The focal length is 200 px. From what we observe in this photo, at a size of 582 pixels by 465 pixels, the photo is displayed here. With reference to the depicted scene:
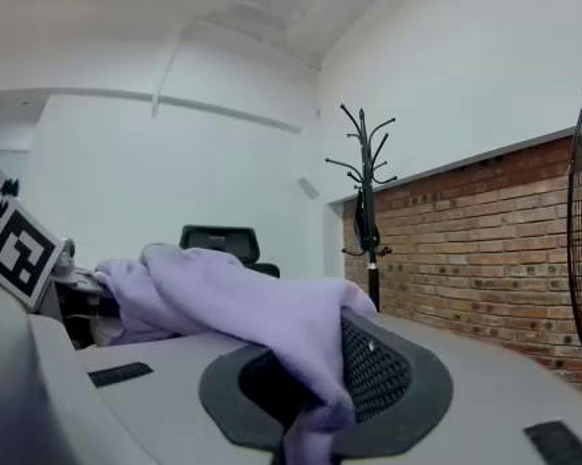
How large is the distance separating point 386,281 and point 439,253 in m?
0.43

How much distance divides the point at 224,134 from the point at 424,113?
1418mm

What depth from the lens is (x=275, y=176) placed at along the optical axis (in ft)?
5.34

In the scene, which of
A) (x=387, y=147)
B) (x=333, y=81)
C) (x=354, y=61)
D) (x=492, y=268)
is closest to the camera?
(x=492, y=268)

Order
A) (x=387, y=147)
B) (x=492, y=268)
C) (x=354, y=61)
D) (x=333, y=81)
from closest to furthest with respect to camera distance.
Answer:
(x=492, y=268)
(x=387, y=147)
(x=354, y=61)
(x=333, y=81)

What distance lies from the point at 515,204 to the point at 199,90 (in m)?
2.16

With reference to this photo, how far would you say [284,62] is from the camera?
164.9 centimetres

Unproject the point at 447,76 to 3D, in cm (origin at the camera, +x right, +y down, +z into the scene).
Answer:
(74.3, -77.0, 61.5)

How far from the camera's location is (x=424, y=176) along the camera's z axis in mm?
892

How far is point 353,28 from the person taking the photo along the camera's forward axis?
4.080ft

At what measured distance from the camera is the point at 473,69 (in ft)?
1.59

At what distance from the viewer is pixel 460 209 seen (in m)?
0.76

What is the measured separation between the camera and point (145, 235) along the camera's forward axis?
4.047 ft

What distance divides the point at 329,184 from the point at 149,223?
4.482 ft

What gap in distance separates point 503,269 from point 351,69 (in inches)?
69.52

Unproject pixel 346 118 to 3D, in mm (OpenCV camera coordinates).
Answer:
(417, -900, 1377)

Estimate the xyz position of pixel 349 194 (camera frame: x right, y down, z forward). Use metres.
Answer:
(0.416, -0.275, 1.369)

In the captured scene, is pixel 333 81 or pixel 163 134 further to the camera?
pixel 333 81

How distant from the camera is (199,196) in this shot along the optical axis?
139.1 cm

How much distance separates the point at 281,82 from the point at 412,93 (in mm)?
1312

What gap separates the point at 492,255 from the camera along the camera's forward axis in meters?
0.62

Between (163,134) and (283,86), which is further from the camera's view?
(283,86)
